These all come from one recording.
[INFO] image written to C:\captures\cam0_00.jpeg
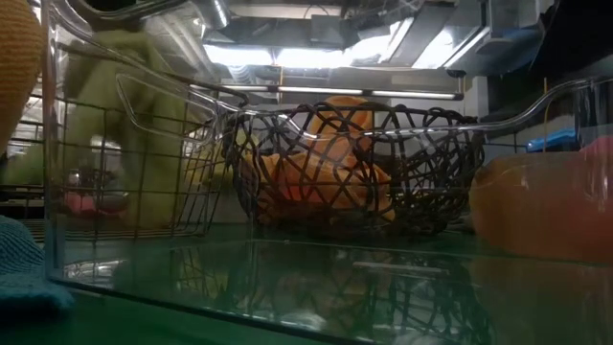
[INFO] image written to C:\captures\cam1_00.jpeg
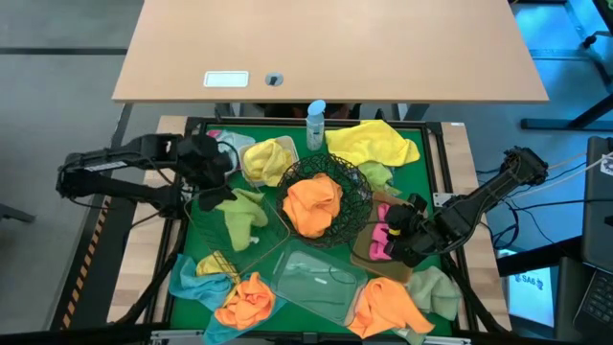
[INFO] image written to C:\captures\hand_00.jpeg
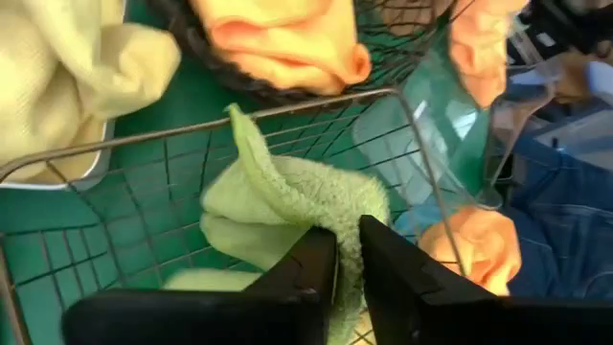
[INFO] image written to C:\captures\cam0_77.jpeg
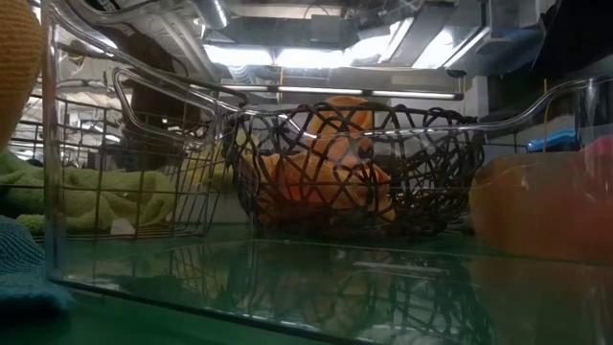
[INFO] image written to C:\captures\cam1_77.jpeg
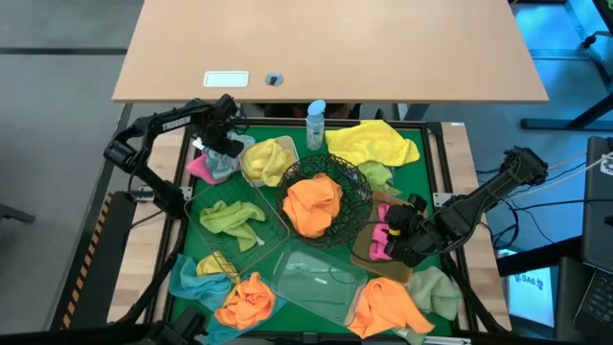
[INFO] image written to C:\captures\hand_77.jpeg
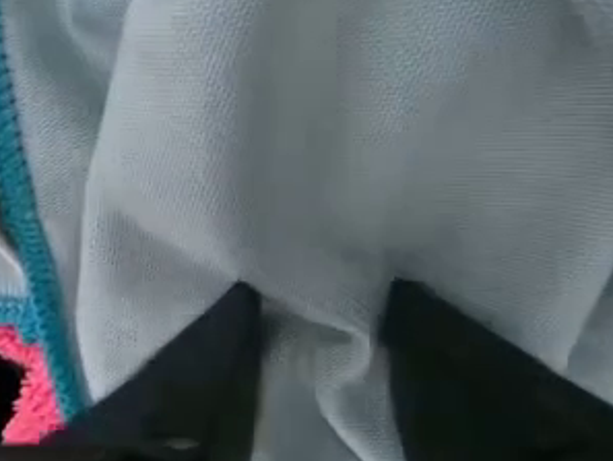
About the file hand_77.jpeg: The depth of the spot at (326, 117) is 10.3 cm.
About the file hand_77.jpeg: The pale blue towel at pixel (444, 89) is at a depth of 10.4 cm.
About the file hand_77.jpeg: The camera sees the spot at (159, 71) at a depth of 9.5 cm.
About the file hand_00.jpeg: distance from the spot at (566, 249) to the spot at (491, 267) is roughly 48.2 cm
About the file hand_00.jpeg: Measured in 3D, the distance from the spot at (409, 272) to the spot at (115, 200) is 28.0 cm.
